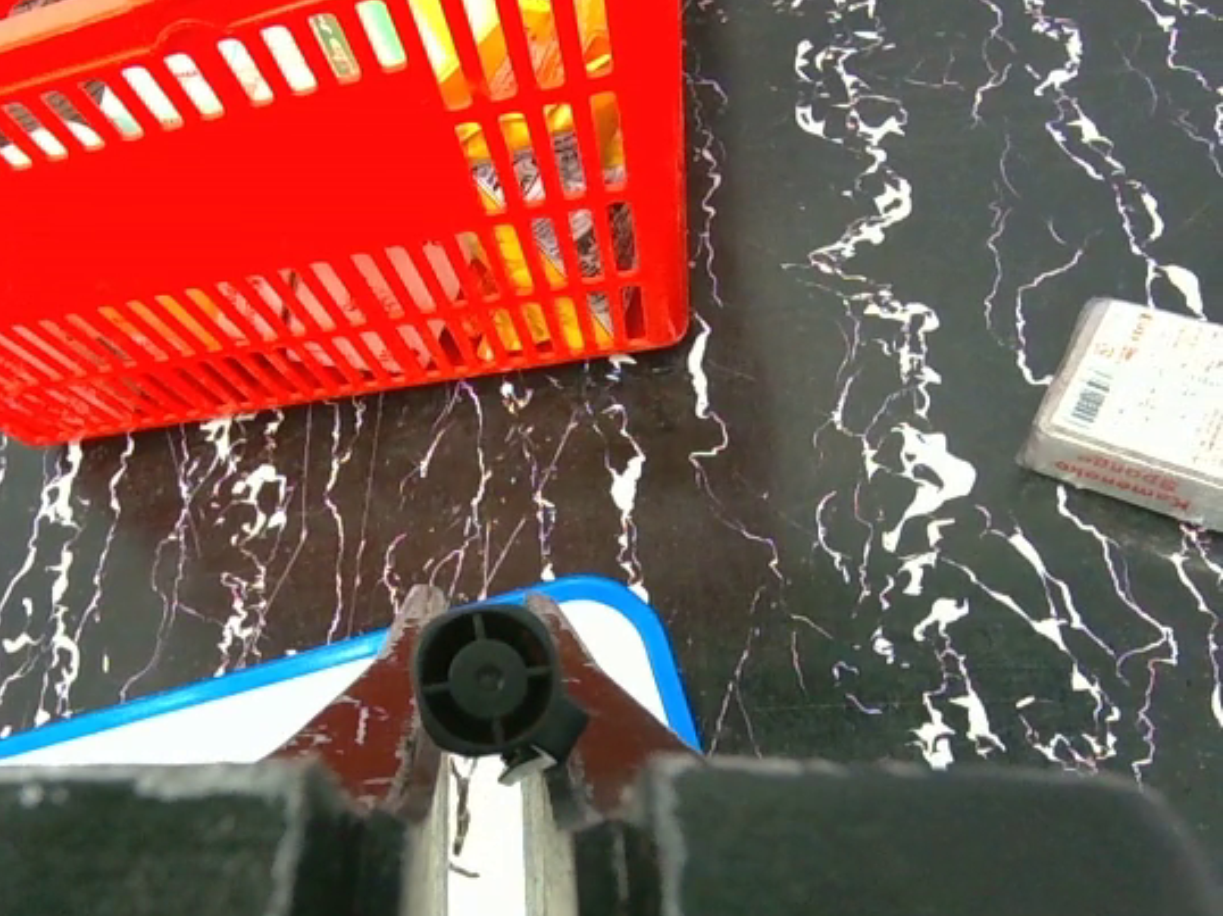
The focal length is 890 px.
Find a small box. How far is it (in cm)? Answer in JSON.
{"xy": [1128, 421], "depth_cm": 31.4}
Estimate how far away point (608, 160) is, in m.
0.34
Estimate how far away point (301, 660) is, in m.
0.23
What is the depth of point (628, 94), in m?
0.28
